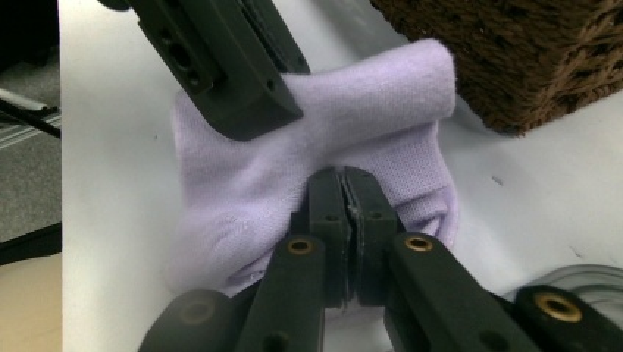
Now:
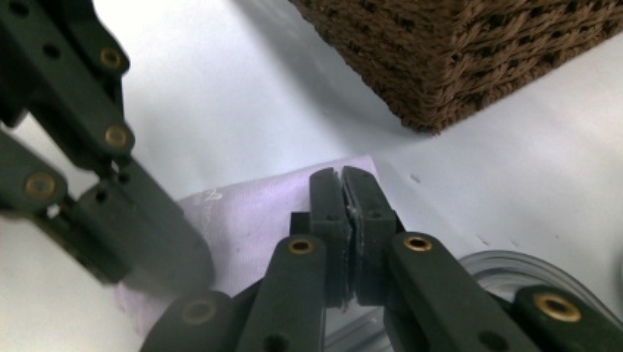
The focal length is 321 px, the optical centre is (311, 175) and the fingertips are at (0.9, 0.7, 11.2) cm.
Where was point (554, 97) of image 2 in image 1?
out of view
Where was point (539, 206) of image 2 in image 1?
out of view
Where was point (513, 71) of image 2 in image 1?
[616, 72]
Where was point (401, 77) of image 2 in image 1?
[494, 71]
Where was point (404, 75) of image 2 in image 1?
[498, 70]
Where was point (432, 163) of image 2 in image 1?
[516, 165]
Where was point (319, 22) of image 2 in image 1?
[395, 9]
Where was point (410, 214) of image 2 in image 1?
[492, 218]
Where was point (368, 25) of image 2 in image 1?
[458, 14]
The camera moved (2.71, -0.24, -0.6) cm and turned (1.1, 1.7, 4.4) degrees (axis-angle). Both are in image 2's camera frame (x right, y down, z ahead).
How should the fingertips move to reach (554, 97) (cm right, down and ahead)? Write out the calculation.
Match in image 1: out of view, so can't triangulate
Estimated depth: about 14.7 cm
Right of the camera: about 11.3 cm
Down from the camera: about -3.6 cm
Offset = (right, down, depth) - fingertips = (11.3, -3.6, 14.7) - (0.9, 0.7, 11.2) = (10.4, -4.3, 3.5) cm
Would closing now pinch that exact spot? no
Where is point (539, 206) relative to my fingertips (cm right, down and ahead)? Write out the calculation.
Match in image 1: out of view, so can't triangulate
Estimated depth: about 12.3 cm
Right of the camera: about 8.9 cm
Down from the camera: about 1.2 cm
Offset = (right, down, depth) - fingertips = (8.9, 1.2, 12.3) - (0.9, 0.7, 11.2) = (8.0, 0.5, 1.1) cm
Would closing now pinch that exact spot? no
